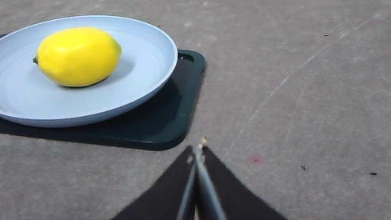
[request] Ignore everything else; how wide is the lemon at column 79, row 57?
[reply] 76 mm
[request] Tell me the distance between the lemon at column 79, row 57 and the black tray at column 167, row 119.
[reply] 97 mm
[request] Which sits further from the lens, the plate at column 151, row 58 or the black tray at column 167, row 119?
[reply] The plate
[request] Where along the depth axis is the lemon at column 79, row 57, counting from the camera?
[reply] 325 mm
